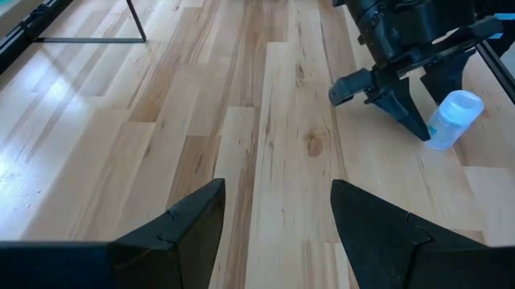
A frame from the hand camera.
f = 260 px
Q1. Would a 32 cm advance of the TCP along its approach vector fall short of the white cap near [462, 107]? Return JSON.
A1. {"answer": false}

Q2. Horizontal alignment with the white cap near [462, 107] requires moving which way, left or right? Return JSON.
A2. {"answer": "right"}

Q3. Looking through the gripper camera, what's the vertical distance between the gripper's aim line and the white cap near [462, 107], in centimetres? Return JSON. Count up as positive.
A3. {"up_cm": 0.8}

